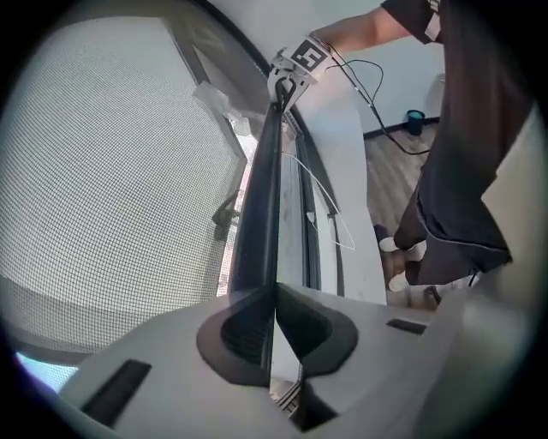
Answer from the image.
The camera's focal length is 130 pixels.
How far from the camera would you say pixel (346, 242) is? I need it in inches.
It's 38.3 inches away.
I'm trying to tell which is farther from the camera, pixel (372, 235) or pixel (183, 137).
It's pixel (372, 235).
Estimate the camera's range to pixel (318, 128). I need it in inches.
I'd estimate 20.2 inches.
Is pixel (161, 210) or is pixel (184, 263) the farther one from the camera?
Pixel (184, 263) is the farther one.
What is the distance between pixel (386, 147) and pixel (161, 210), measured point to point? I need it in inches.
Best guess: 79.1 inches.
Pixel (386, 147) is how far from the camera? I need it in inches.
Depth: 44.4 inches.
